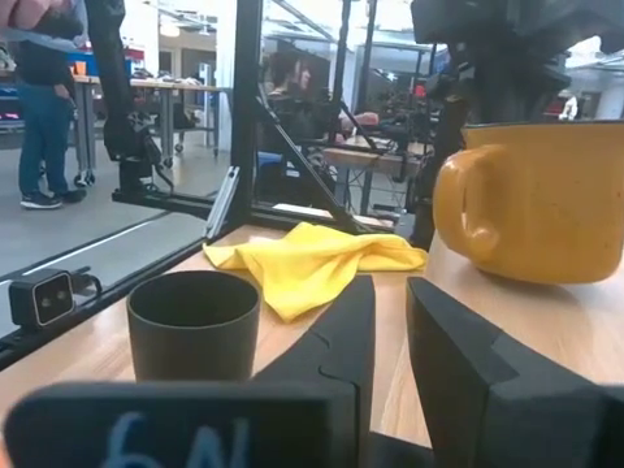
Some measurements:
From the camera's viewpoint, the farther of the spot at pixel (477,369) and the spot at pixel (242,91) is the spot at pixel (242,91).
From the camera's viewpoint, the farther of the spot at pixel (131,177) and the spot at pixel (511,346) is the spot at pixel (131,177).
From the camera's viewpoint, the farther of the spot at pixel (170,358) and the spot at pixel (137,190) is the spot at pixel (137,190).
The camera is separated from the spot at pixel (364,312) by 3 in.
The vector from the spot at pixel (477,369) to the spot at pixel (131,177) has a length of 37 in.
